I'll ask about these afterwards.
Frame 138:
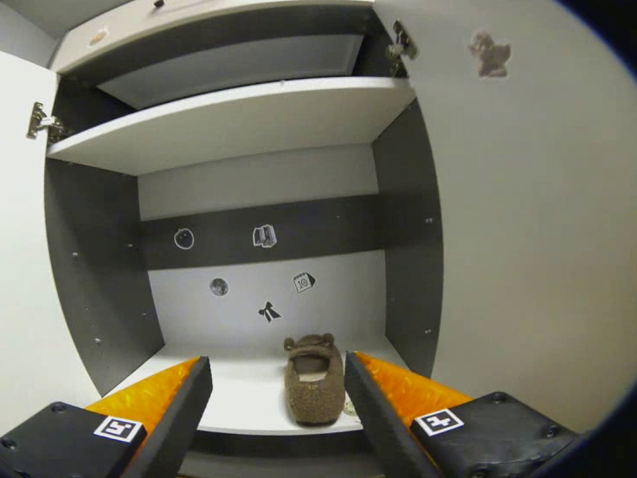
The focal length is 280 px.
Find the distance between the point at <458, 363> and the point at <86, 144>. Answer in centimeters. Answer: 51.5
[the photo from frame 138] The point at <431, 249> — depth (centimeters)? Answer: 31.8
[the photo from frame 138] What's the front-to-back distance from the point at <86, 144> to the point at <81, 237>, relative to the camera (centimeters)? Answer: 6.1
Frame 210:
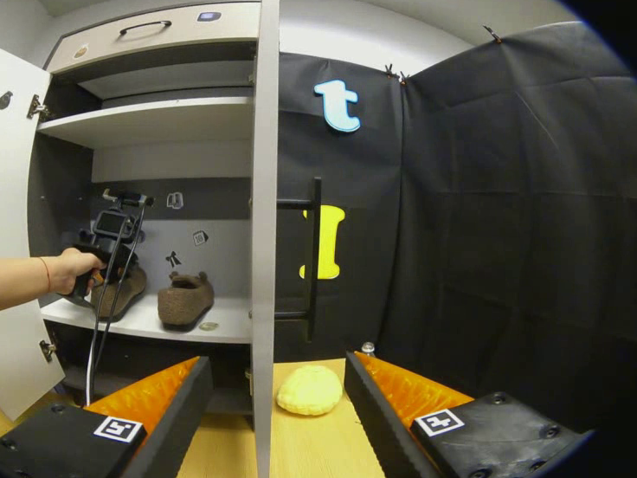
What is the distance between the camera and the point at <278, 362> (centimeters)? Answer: 107.5
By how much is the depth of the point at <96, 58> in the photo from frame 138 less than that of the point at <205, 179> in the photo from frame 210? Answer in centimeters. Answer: 45.2
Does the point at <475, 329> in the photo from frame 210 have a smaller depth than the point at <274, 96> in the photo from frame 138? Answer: no
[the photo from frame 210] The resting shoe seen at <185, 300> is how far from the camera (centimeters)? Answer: 43.2
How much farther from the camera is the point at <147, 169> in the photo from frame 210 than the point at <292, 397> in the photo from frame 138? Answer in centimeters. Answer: 32.1
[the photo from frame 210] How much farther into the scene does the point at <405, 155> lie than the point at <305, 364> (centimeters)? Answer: 15.5
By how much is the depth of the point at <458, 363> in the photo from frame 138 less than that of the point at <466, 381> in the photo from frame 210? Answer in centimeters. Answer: 51.8
